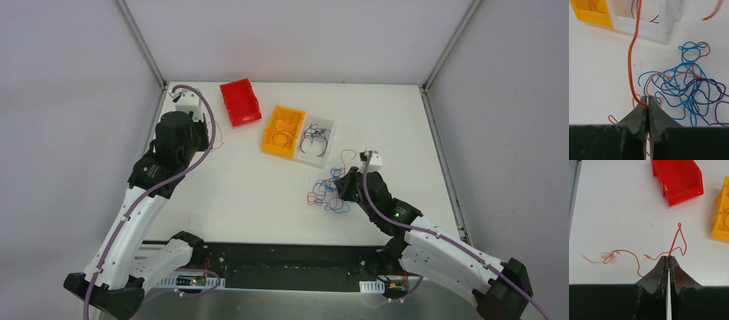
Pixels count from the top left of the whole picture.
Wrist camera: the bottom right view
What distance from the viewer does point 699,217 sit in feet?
1.48

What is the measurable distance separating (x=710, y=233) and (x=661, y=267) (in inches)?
14.75

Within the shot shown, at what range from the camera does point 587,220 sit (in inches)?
19.94

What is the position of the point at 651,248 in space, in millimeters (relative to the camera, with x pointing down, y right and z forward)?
(26, 9, 447)

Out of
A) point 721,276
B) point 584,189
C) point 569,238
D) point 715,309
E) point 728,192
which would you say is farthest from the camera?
point 584,189

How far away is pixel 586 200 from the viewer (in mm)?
530

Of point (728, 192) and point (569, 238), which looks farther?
point (569, 238)

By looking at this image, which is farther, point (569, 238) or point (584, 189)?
point (584, 189)

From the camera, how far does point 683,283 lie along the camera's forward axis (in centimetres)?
7.7

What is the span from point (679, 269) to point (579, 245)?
1.472ft

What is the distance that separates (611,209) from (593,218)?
0.06m

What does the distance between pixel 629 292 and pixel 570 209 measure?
58.3 cm

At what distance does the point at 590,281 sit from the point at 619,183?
336 millimetres

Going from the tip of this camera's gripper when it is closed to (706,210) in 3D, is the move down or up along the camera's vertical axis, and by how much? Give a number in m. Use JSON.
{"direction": "up", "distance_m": 0.119}

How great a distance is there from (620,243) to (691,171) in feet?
1.06

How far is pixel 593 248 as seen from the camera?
18.68 inches

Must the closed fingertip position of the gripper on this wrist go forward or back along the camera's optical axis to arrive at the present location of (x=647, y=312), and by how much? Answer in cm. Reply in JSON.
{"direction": "back", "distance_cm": 10.3}

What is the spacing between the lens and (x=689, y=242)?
43.3 cm

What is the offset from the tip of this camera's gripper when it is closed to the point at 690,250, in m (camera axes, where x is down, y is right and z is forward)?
(0.011, 0.105, 0.279)

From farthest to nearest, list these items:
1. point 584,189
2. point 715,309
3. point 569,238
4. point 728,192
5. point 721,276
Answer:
point 584,189 → point 569,238 → point 728,192 → point 721,276 → point 715,309

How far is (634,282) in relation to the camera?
1.407 feet

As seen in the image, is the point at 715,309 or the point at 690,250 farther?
the point at 690,250

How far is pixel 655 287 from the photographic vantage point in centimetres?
7.1

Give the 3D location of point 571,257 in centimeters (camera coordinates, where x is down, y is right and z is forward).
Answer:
(5.2, -23.3, 47.8)

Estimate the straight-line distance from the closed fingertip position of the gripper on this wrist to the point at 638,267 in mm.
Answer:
299

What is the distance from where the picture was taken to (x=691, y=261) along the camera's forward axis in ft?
1.37

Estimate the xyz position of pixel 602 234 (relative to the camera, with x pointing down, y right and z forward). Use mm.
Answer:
(-18, -144, 484)
